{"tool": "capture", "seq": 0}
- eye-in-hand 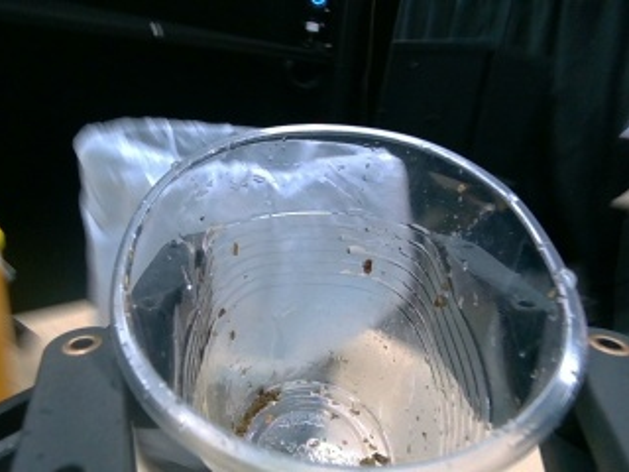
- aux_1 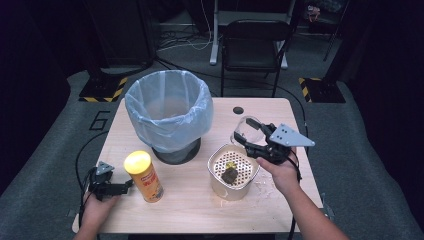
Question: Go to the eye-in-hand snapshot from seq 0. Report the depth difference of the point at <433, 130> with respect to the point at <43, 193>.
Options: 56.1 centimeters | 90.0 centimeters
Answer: 56.1 centimeters

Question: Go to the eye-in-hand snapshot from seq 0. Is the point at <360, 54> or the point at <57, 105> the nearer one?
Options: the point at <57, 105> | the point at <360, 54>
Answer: the point at <57, 105>

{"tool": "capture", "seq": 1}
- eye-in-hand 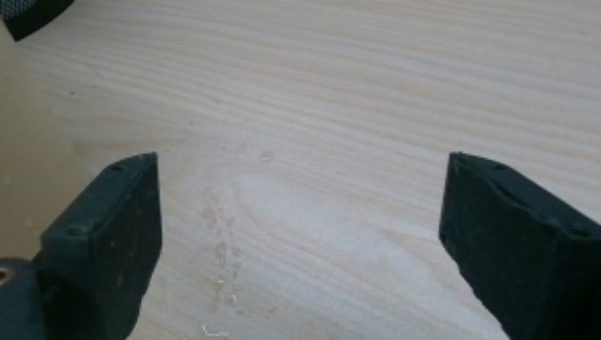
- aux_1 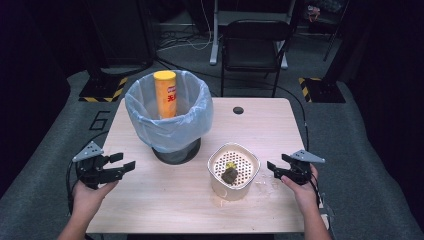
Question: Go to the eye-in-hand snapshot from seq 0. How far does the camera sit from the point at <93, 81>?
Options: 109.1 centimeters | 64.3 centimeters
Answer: 109.1 centimeters

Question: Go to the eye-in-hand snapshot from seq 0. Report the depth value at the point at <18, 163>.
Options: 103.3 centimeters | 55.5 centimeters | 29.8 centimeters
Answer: 103.3 centimeters

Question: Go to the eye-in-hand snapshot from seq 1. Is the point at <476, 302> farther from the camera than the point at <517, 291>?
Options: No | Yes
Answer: Yes

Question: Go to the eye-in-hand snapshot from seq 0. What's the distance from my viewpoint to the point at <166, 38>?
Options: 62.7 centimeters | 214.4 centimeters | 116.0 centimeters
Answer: 116.0 centimeters

